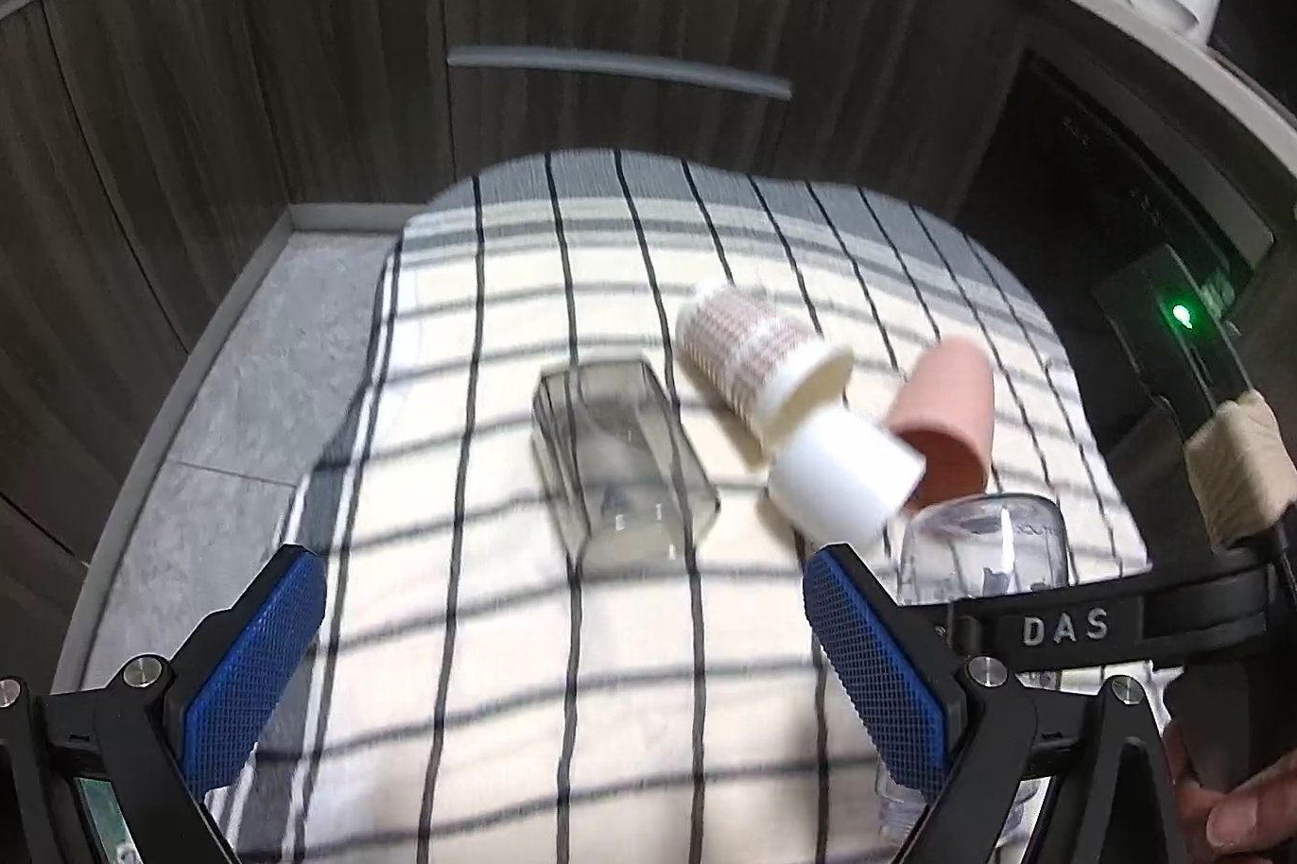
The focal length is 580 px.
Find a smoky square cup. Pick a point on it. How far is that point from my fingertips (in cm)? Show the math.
Where the fingertips would meet: at (565, 536), depth ≈ 13.1 cm
Smoky square cup: at (619, 472), depth ≈ 24.6 cm
Forward = object depth − fingertip depth = 24.6 − 13.1 = 11.5 cm
Right of the fingertips ≈ 2.3 cm
Down from the fingertips ≈ 0.3 cm
Straight-line distance = √(forward² + right² + down²) = √(11.5² + 2.3² + 0.3²) = 11.7 cm
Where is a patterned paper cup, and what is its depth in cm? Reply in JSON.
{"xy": [752, 349], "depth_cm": 29.9}
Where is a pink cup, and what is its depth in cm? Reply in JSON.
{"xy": [950, 420], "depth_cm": 25.2}
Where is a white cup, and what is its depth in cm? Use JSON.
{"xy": [841, 472], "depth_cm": 24.7}
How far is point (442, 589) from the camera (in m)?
0.261
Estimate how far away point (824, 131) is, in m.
0.896
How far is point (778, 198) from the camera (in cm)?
49.3
